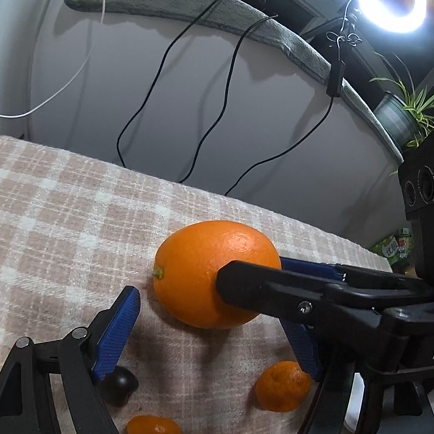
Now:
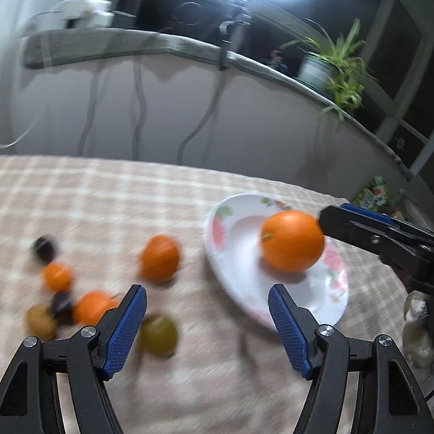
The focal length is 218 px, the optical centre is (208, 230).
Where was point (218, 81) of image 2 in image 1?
[315, 103]
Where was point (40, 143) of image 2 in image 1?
[65, 114]
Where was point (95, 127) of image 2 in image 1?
[146, 111]
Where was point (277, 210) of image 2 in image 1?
hidden
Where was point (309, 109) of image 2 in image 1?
[382, 159]
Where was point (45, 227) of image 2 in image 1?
hidden
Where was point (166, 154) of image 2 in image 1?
[226, 165]
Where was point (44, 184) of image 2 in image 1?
[81, 223]
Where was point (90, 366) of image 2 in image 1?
on the gripper
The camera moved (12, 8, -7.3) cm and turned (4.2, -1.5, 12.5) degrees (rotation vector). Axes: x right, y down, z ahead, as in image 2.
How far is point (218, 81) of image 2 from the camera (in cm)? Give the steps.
In image 1: (315, 103)
Lens distortion: too large to triangulate
Estimated depth ≈ 37.5 cm
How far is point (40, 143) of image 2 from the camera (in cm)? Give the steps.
In image 1: (65, 114)
Lens distortion: too large to triangulate
Estimated depth ≈ 36.1 cm
